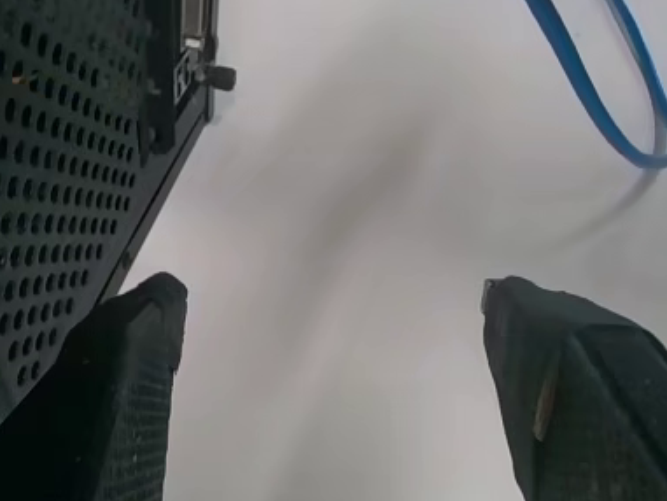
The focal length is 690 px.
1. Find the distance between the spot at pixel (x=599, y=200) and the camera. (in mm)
Around 275 millimetres
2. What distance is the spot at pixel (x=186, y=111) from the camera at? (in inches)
Around 9.4 inches
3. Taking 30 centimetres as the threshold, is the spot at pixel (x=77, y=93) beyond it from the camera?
No
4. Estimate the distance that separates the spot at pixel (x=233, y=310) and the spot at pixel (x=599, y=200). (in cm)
Around 15.1 centimetres
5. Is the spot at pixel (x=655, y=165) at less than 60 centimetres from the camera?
Yes
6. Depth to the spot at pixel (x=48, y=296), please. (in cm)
Around 14.9 centimetres
